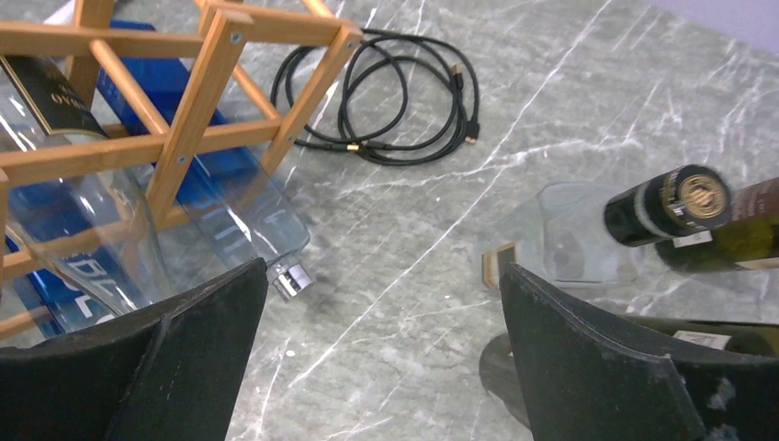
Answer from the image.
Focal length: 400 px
Q1. Which half of the picture would contain the wine bottle at pixel (737, 247), right or left, after a flip that keeps the top and bottom edges where they are? Answer in JSON.
A1. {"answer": "left"}

Q2. Going by the picture, should the wine bottle at pixel (737, 247) be shifted right or left to make it less off-centre? Answer in JSON.
A2. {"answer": "left"}

